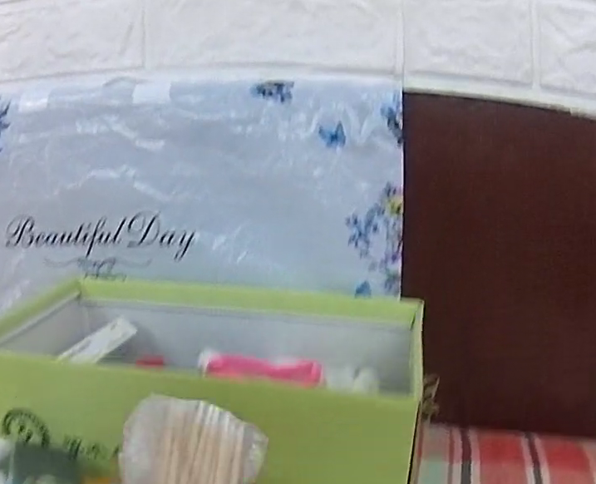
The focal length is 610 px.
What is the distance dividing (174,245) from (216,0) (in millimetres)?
199

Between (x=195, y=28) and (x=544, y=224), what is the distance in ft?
0.98

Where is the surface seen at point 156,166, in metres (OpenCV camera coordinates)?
(-0.106, -0.059, 0.464)

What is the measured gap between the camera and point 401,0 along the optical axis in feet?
1.44

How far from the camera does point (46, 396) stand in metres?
0.33

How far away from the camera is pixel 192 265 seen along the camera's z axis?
0.47m

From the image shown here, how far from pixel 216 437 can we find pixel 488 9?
40.3 centimetres

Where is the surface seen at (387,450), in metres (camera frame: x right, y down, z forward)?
(0.047, 0.101, 0.295)

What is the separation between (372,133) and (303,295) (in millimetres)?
127

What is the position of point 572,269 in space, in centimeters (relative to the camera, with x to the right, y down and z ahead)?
(20.3, 1.3, 42.4)

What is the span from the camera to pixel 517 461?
0.38 meters

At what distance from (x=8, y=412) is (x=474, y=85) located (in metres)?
0.39

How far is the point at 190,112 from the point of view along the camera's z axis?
45.4 cm

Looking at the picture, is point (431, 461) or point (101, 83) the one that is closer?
point (431, 461)

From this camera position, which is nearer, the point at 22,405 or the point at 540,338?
the point at 22,405

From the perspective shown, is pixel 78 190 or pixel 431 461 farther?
pixel 78 190

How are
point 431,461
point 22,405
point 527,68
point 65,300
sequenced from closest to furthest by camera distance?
point 22,405 < point 431,461 < point 527,68 < point 65,300

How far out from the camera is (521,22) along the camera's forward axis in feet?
1.40

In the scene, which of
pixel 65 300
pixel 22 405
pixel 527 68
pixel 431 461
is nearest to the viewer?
pixel 22 405

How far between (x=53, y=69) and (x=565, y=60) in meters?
0.41

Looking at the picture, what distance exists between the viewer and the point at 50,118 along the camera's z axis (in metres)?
0.47

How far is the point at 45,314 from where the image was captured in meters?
0.44

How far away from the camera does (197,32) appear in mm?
468
